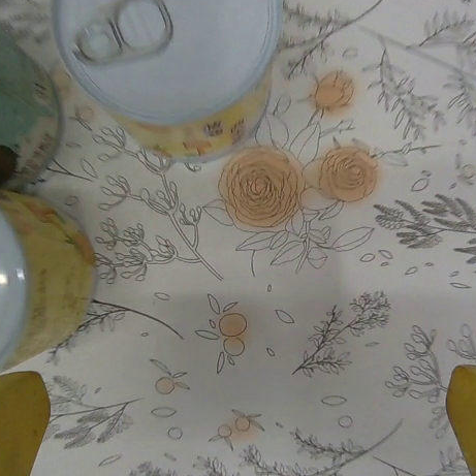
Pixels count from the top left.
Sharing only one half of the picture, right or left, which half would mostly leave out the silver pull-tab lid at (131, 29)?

right

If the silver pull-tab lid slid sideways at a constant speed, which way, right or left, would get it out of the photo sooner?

left

